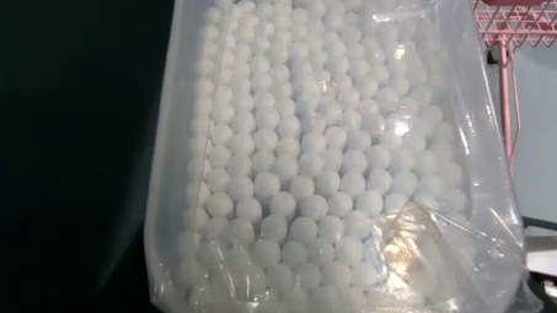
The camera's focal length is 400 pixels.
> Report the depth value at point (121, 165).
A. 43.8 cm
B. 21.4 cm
B.
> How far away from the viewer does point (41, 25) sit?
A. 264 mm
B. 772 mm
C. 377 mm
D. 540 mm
A.
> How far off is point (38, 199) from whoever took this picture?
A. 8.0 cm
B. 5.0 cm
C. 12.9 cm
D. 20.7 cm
D.
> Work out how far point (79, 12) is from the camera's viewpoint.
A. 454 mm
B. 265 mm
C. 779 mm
B.
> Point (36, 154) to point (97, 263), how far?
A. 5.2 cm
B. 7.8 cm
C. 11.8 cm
B.
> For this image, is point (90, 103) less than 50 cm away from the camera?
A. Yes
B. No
A.
